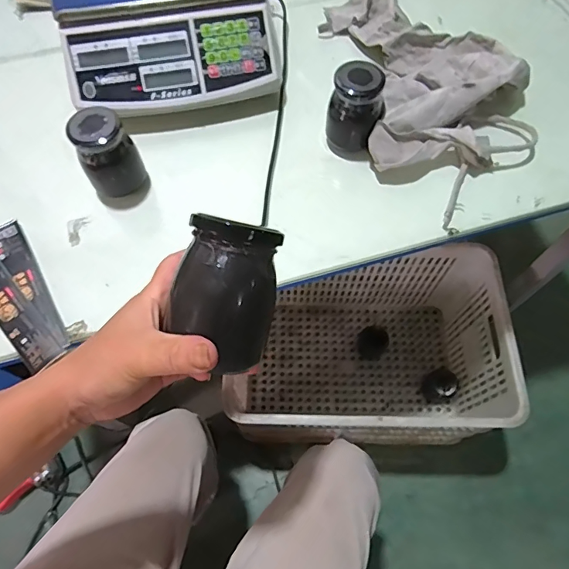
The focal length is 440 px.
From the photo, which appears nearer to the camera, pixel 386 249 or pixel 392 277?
pixel 386 249

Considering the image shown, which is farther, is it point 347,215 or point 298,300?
point 298,300

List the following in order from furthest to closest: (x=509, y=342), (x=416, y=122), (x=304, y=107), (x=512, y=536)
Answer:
(x=512, y=536) > (x=509, y=342) > (x=304, y=107) > (x=416, y=122)

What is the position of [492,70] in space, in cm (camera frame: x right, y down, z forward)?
(27.0, -27.7, 57.6)

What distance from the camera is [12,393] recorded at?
268 millimetres

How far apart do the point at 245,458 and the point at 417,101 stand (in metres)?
0.783

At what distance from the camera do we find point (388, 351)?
43.00 inches

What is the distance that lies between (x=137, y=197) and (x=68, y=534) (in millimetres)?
388

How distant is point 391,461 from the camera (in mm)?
1015

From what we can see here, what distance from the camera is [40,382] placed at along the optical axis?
26.9 centimetres

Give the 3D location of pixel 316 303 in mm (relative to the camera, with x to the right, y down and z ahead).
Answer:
(81, 48, 1116)

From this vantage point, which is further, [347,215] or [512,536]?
[512,536]

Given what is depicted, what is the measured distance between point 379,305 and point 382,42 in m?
0.645

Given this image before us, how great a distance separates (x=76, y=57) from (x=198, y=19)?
0.525ft

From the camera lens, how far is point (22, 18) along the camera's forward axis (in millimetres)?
729

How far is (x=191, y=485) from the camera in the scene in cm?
56.5

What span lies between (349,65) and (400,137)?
0.349 ft

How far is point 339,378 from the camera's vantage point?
3.507ft

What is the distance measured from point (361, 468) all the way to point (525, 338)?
0.787 m

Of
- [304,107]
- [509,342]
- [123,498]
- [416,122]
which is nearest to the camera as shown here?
[123,498]

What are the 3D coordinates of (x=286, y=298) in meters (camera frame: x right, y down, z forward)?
(0.005, 0.034, 1.103)

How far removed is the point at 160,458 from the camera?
1.829 feet

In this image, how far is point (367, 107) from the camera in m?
0.537
